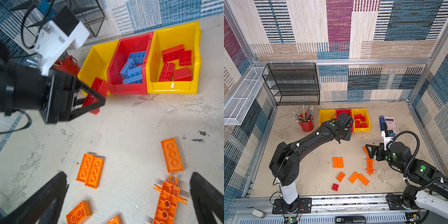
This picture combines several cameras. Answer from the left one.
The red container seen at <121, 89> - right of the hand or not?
no
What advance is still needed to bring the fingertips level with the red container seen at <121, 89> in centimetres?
About 30.3 centimeters, forward only.
